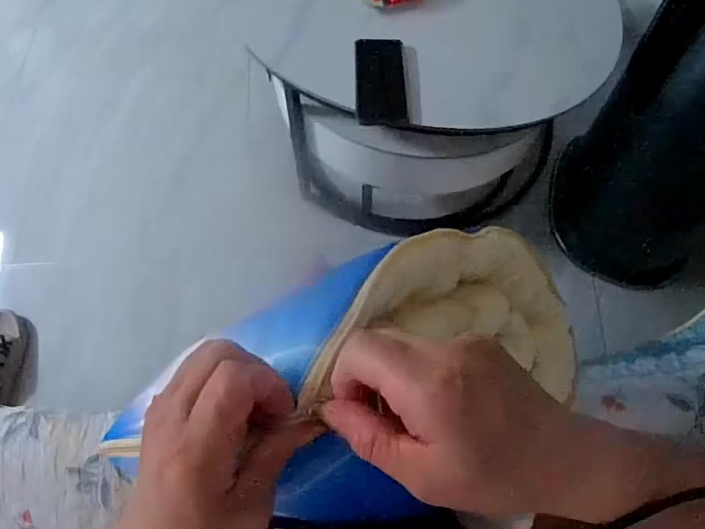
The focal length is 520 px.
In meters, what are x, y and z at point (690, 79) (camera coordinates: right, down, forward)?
(0.715, -0.368, 0.846)

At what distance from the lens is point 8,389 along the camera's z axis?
984 millimetres

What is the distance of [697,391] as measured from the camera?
575mm

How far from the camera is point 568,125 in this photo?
111.8cm

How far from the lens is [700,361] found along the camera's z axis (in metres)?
0.623

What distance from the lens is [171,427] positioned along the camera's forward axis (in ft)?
0.681

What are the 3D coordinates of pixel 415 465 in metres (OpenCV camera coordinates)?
(0.028, 0.083, 0.201)

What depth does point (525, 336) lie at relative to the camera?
0.410 metres

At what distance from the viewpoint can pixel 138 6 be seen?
1485 mm

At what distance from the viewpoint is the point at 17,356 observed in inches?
39.73

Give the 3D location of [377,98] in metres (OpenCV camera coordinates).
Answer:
(0.039, -0.243, 0.729)

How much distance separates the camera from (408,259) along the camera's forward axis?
312 millimetres
